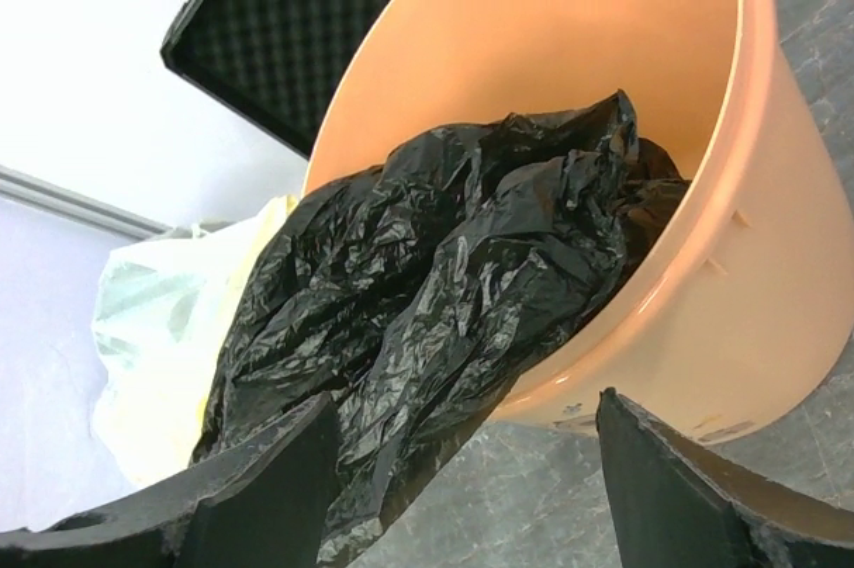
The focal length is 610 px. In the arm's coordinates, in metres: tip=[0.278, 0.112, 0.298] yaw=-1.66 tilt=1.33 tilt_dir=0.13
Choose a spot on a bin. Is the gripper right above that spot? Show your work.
Bin: at (740, 281)
Going straight down, the gripper lands at: (809, 498)
Offset right in the image ≈ 0.039 m, after correcting for the viewing angle (in raw pixels, the point is left of the landing spot)
Offset up in the image ≈ 0.057 m
Image right, in the arm's axes = (cos(yaw), sin(yaw)) = (cos(-1.66), sin(-1.66)) = (-0.089, -0.996)
Image up, in the arm's axes = (-sin(yaw), cos(yaw)) = (0.996, -0.089)
Move = offset right × image right + offset up × image up = 0.039 × (-0.089, -0.996) + 0.057 × (0.996, -0.089) = (0.053, -0.044) m
New position = tip + move = (0.278, 0.112) + (0.053, -0.044) = (0.331, 0.068) m
Distance to move = √(0.053² + (-0.044)²) = 0.069 m
Lined up (within 0.02 m)? 0.069 ≥ 0.02, so no
